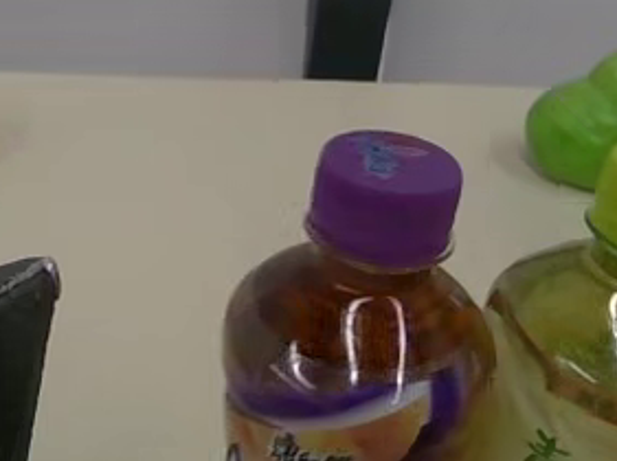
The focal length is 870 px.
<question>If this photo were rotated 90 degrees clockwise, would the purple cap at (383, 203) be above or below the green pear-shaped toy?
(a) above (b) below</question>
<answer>a</answer>
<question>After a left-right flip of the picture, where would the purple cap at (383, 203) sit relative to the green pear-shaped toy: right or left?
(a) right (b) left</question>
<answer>a</answer>
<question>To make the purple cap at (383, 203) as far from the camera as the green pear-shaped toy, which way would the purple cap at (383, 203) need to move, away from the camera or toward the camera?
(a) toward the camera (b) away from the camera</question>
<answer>b</answer>
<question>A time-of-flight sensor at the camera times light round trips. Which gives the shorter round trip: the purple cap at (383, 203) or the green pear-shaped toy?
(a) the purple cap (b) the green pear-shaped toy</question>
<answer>a</answer>
